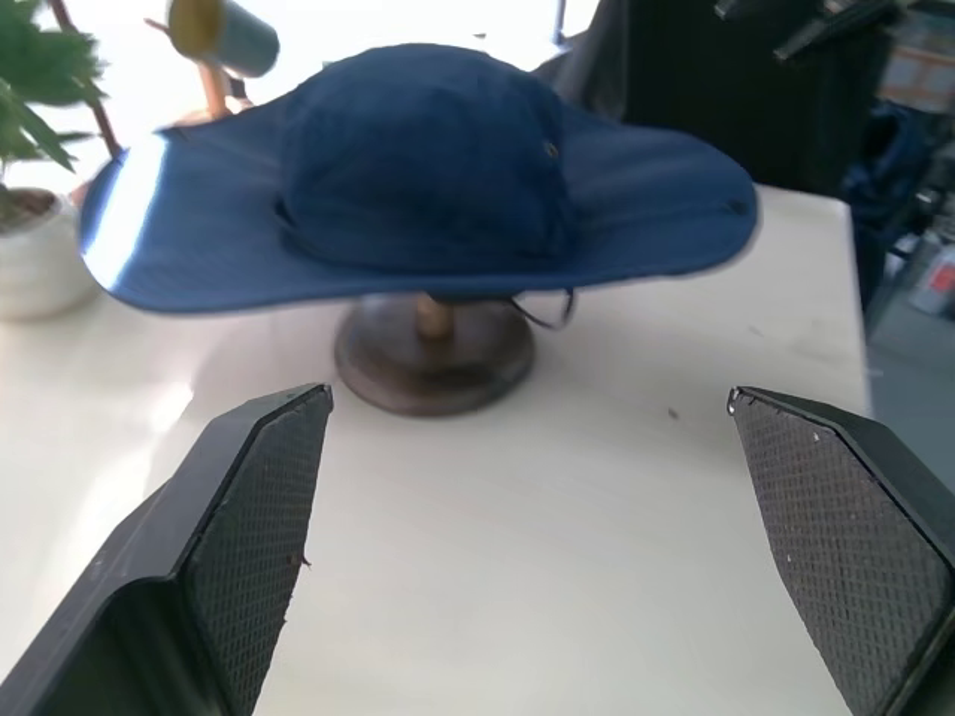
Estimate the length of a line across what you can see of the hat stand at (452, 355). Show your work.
Real size ≈ 13.7 cm
Edges: (334, 355), (533, 355)
Size in pixels = 533 - 334 = 199 px
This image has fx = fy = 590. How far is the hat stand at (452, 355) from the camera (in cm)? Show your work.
Distance from the camera = focal length × real size / size in pixels = 590 × 13.7 / 199 = 40.6 cm
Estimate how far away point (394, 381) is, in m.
0.39
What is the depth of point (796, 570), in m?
0.08
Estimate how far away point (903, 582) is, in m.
0.06
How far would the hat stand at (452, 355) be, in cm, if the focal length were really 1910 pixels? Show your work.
Distance from the camera = focal length × real size / size in pixels = 1910 × 13.7 / 199 = 131.5 cm
